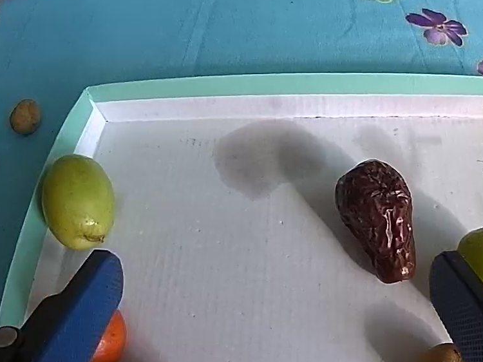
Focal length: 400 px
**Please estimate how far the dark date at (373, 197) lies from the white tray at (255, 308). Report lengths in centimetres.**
7.0 centimetres

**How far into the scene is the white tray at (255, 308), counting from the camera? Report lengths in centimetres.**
16.4 centimetres

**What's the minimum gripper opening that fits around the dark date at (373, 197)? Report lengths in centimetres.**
2.8 centimetres

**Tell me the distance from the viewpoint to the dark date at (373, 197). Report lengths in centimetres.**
15.9 centimetres

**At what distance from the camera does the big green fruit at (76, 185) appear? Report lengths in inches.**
6.6 inches

